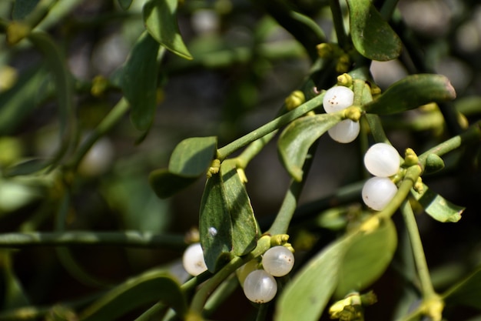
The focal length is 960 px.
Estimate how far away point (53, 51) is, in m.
0.28
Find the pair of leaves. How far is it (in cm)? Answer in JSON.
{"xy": [226, 216], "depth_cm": 22.9}
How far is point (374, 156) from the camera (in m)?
0.23
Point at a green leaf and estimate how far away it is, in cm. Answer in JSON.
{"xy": [214, 223], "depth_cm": 23.1}
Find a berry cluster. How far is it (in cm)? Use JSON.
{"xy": [381, 172], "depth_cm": 23.1}
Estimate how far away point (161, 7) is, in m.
0.25
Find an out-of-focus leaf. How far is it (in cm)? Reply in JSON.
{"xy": [61, 88], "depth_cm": 28.4}
